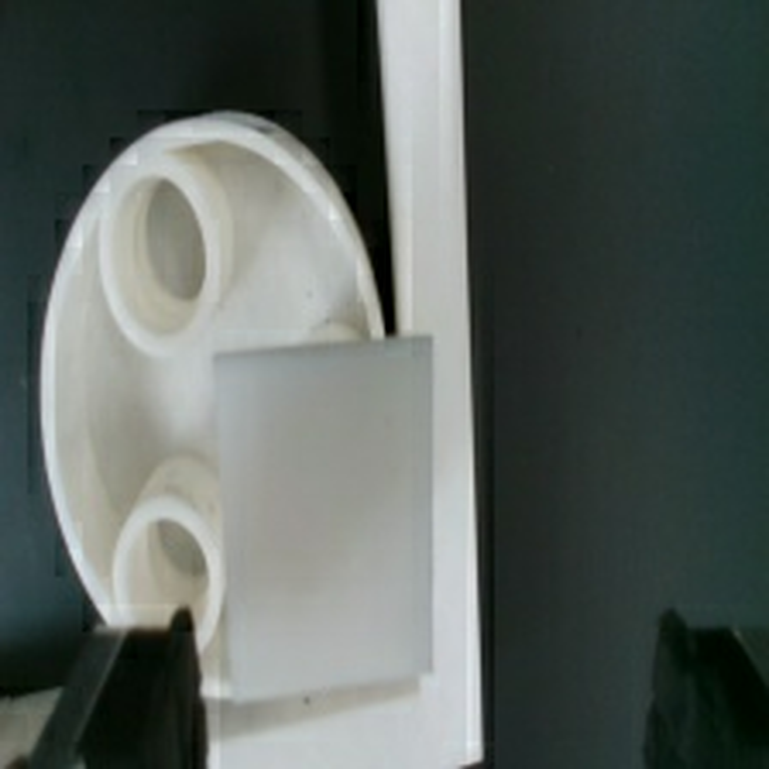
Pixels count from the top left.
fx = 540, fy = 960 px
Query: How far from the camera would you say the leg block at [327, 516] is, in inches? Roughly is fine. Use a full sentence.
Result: The estimated depth of the leg block at [327, 516] from the camera is 4 inches.
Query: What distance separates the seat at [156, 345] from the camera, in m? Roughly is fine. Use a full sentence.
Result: Looking through the camera, the seat at [156, 345] is about 0.16 metres away.
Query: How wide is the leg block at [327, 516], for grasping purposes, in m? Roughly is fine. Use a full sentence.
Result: The leg block at [327, 516] is approximately 0.03 metres in width.
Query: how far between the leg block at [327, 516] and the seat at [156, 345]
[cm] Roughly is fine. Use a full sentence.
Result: A string stretched from the leg block at [327, 516] to the seat at [156, 345] would measure 9 centimetres.
